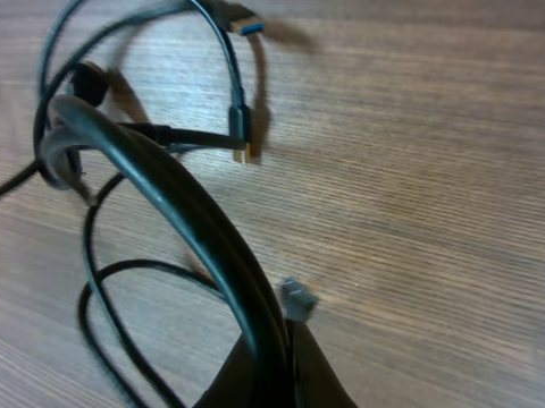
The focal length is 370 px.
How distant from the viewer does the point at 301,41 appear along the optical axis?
19.2 cm

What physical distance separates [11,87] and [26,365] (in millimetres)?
233

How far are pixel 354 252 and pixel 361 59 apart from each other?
0.323ft

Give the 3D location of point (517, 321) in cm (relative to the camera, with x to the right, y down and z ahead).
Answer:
(11.4, 5.5, 16.9)

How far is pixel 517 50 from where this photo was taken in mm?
156

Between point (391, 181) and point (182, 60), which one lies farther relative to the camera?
point (182, 60)

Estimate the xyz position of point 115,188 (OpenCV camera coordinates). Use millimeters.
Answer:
(-108, -11, 255)

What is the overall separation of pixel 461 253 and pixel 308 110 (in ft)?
0.34

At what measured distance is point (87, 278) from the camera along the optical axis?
0.904 ft

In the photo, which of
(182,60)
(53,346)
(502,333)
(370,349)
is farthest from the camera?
(53,346)

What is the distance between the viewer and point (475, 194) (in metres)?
0.17

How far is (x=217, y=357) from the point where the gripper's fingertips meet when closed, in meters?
0.16

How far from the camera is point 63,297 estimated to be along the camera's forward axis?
0.29 metres

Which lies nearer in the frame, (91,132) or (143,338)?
(91,132)

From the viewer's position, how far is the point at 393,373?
19.5cm

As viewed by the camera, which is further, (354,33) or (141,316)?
(141,316)

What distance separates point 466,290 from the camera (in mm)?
176

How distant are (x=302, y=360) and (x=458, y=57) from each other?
6.19 inches

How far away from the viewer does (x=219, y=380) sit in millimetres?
63

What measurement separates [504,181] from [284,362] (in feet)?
0.48

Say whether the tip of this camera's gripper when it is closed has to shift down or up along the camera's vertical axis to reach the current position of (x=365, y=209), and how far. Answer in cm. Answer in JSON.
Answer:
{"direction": "up", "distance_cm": 3.2}

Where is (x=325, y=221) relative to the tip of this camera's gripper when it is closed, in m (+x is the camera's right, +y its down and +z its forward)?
(0.027, -0.025, 0.104)

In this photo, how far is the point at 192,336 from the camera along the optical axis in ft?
0.80

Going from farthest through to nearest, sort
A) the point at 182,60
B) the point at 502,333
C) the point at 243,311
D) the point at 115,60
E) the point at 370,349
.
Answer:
1. the point at 115,60
2. the point at 182,60
3. the point at 370,349
4. the point at 502,333
5. the point at 243,311

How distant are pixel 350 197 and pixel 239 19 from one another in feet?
0.38

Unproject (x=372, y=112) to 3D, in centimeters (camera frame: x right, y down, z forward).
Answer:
(5.0, -4.6, 18.2)

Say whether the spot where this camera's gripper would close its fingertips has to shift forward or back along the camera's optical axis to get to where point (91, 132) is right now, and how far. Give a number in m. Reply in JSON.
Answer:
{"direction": "back", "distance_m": 0.026}
